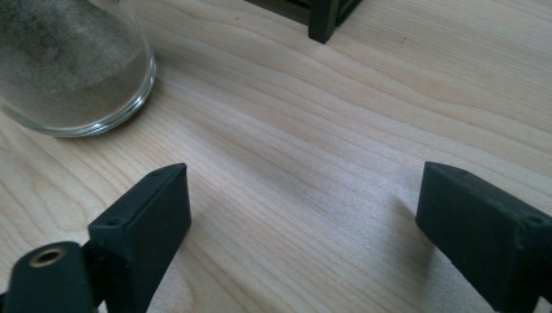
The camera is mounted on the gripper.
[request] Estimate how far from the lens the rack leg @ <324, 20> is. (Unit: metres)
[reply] 0.135
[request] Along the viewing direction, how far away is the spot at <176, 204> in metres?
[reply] 0.077
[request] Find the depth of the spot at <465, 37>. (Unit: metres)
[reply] 0.145
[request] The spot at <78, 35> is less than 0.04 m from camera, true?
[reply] No.
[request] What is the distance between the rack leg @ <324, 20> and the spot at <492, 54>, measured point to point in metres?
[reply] 0.085
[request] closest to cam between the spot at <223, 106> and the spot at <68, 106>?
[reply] spot at <68, 106>
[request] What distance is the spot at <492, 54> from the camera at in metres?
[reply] 0.139
